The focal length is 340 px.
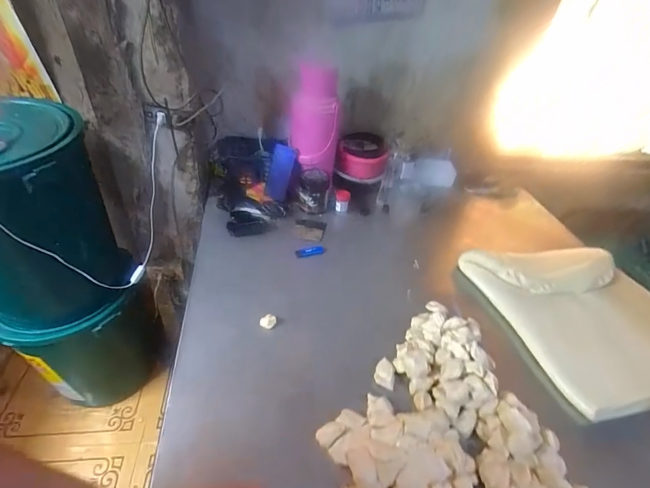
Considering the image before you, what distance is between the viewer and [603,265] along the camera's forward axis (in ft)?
2.91

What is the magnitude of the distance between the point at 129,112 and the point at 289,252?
1.849 feet

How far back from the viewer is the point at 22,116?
87.4 centimetres

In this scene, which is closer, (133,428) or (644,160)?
(133,428)

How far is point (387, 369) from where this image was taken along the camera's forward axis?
0.66 metres

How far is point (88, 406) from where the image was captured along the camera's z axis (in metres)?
1.31

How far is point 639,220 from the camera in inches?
63.84

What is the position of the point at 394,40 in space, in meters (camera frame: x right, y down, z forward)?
(0.219, -0.654, 1.110)

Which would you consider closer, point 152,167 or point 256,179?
point 152,167

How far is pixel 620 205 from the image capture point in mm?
1587

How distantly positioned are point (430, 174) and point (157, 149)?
37.47 inches

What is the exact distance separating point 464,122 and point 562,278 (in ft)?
2.14

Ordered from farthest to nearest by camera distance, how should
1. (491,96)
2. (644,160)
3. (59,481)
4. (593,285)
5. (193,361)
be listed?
(644,160) → (491,96) → (593,285) → (193,361) → (59,481)

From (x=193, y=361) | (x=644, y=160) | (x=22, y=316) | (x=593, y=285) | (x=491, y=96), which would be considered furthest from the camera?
(x=644, y=160)

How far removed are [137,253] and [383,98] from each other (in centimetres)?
96.8

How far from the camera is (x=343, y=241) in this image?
980 millimetres

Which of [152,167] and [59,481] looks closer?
[59,481]

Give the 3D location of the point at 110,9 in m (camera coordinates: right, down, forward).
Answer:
(-0.536, -0.584, 0.828)

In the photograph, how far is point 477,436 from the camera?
0.59 meters

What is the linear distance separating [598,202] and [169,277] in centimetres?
189.6

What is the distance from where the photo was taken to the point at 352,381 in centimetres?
80.6

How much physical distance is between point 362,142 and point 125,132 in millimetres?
704

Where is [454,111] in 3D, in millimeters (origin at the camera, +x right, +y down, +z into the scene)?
(447, -460, 1203)
